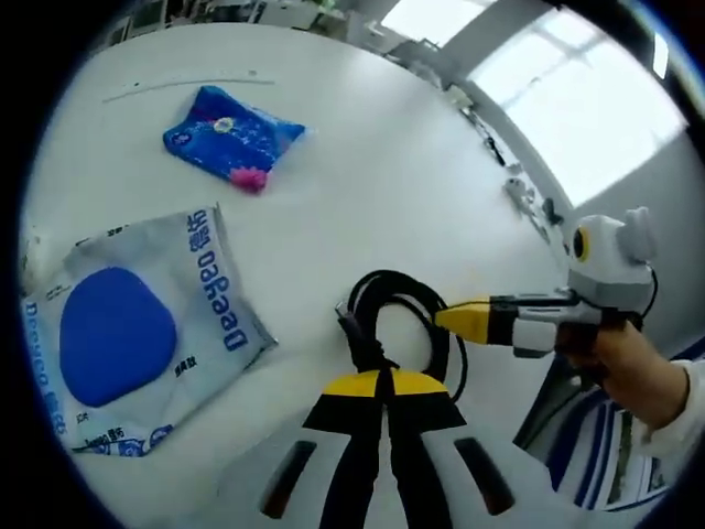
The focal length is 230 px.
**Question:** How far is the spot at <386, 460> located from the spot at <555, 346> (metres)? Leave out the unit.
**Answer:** 0.14

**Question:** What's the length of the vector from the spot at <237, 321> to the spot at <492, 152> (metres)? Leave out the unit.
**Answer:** 0.98

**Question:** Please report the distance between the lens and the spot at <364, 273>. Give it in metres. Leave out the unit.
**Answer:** 0.19

